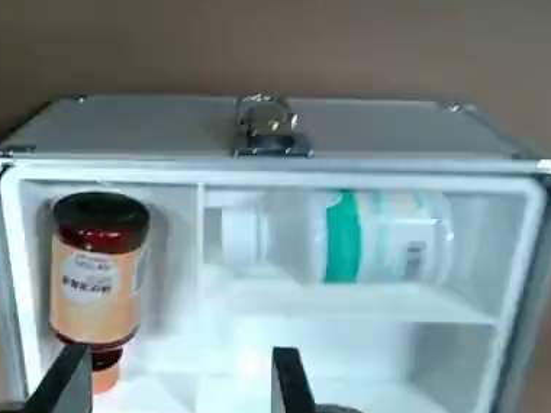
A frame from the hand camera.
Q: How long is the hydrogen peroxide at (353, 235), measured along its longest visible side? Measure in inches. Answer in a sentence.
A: My estimate is 3.8 inches.
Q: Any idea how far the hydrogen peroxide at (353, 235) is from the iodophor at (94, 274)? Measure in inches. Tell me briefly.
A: roughly 4.4 inches
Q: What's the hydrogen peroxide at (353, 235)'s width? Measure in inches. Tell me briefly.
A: Best guess: 1.6 inches.
